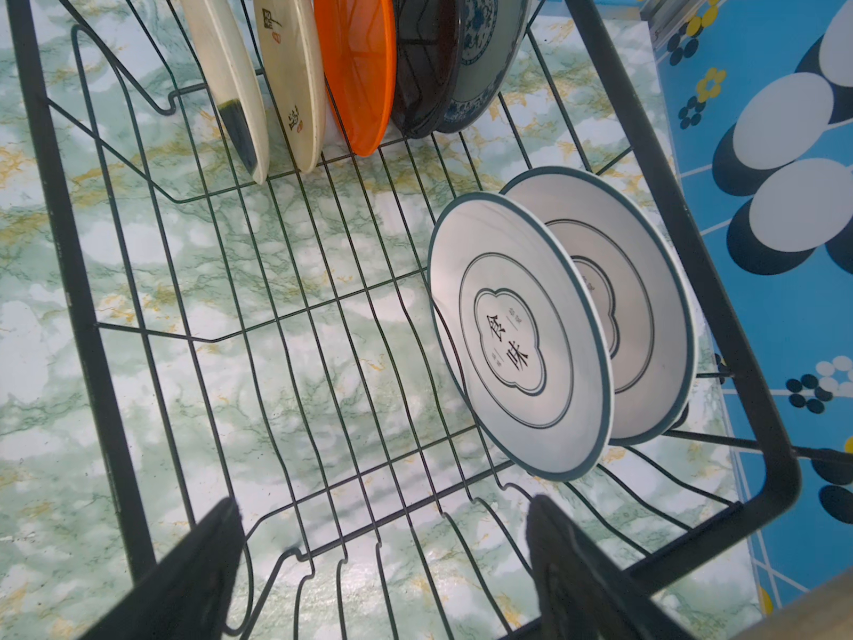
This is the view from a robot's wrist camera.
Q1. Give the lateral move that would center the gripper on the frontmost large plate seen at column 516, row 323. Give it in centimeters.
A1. Best guess: 8.7 cm right.

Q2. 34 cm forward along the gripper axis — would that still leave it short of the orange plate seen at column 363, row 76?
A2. no

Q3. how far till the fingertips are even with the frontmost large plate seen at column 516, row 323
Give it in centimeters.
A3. Approx. 13.7 cm.

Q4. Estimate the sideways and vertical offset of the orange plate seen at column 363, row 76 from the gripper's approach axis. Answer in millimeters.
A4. Go 12 mm left and 117 mm up.

